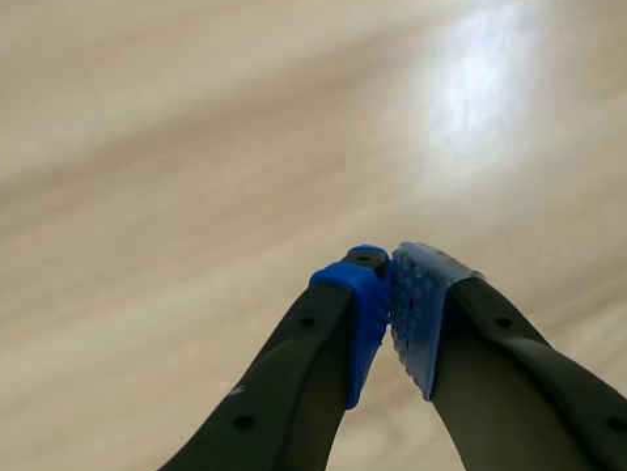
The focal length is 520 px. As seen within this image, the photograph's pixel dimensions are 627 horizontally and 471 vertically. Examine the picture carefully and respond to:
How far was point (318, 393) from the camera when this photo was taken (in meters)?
0.085

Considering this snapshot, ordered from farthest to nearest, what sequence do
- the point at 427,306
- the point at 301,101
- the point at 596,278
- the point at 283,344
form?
the point at 301,101
the point at 596,278
the point at 427,306
the point at 283,344

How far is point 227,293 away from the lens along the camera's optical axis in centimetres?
23.0

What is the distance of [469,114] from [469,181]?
35 millimetres

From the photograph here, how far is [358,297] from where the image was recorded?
0.343 feet

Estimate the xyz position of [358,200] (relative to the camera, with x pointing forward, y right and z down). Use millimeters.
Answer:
(239, 21, -16)

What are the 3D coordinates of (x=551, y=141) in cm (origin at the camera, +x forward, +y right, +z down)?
(24.0, 11.4, -4.5)

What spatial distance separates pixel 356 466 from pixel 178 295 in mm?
105

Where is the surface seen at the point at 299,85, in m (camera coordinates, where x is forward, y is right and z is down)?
(0.260, -0.007, -0.075)

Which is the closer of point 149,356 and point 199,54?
point 149,356

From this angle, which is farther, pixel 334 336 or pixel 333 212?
pixel 333 212

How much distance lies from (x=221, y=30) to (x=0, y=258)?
0.154 m

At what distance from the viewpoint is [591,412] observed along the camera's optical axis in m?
0.065

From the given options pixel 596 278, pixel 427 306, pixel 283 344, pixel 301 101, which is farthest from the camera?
pixel 301 101

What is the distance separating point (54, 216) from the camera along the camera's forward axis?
0.813ft

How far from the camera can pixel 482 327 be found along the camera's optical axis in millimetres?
86

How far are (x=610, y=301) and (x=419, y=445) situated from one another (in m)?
0.104

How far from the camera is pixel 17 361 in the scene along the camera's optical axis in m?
0.228

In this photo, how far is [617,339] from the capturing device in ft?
0.690

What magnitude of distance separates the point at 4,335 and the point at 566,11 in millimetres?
314

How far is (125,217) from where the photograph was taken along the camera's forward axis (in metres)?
0.245

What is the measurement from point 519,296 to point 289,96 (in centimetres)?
14.5

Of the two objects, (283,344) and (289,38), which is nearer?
(283,344)
